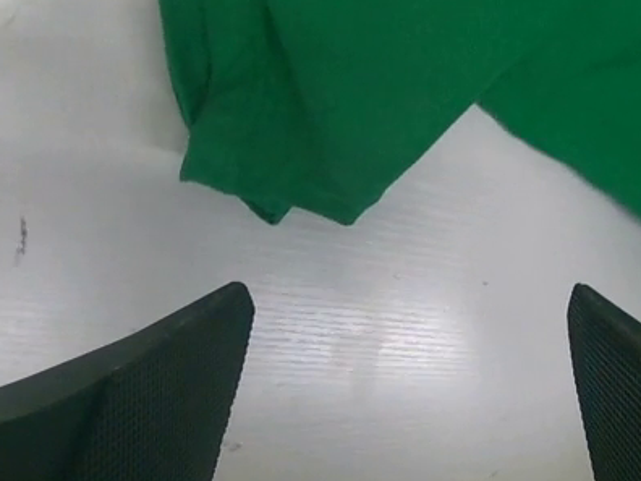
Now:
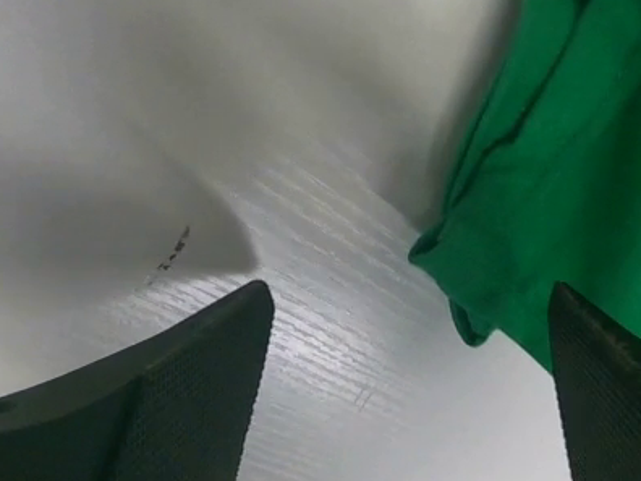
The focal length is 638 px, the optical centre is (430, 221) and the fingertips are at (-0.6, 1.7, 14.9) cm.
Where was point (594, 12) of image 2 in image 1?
out of view
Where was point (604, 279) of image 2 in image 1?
[315, 134]
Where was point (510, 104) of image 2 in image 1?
[193, 47]
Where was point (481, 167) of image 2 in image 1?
[206, 96]
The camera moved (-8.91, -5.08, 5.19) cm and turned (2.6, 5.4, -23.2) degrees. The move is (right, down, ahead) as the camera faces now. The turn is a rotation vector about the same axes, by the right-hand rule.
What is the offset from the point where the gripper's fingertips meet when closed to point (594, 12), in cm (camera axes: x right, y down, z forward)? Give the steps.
Match in image 1: out of view, so can't triangulate
Estimated depth ≈ 14.6 cm
Right of the camera = (x − centre x) × depth / focal length = (594 − 430) × 14.6 / 638 = 3.8 cm
Down from the camera = (y − centre y) × depth / focal length = (12 − 221) × 14.6 / 638 = -4.8 cm
Offset = (right, down, depth) − fingertips = (3.8, -4.8, 14.6) − (-0.6, 1.7, 14.9) = (4.4, -6.5, -0.3) cm
Would the fingertips close on that exact spot? no
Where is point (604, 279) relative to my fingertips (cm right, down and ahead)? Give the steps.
Match in image 1: (315, 134)
Lens distortion: small
Without the rotation = (315, 134) rotated by (-2.6, -5.4, 23.2) degrees = (293, 110)
Disparity in x = 293 − 604 = -311 px
Pixels from centre = 293 − 430 = -137 px
Depth = (focal length × move right − pixels from centre × move ahead) / disparity = (638 × (-8.91) − (-137) × 5.19) / (-311) = (-5684.58 − (-711.03)) / (-311) = -4973.55 / (-311) = 16.0 cm
Right of the camera = (x − centre x) × depth / focal length = (604 − 430) × 16.0 / 638 = 4.4 cm
Down from the camera = (y − centre y) × depth / focal length = (279 − 221) × 16.0 / 638 = 1.5 cm
Offset = (right, down, depth) − fingertips = (4.4, 1.5, 16.0) − (-0.6, 1.7, 14.9) = (5.0, -0.2, 1.1) cm
Would the fingertips close on that exact spot? maybe
